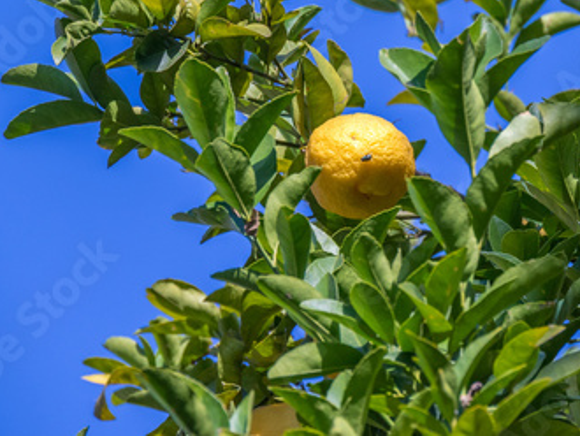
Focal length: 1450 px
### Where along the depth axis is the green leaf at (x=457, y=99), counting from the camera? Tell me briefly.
It's roughly 87.3cm from the lens.

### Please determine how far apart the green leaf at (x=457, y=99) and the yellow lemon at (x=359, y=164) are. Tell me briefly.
About 15.7cm apart.

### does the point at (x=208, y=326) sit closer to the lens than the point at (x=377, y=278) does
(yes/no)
No

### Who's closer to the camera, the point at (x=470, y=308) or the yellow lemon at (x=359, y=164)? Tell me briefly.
Looks like the point at (x=470, y=308).

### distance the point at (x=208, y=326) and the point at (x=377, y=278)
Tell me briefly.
Around 17.9cm, point to point.

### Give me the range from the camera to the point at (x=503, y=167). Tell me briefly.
Approximately 84.9cm.

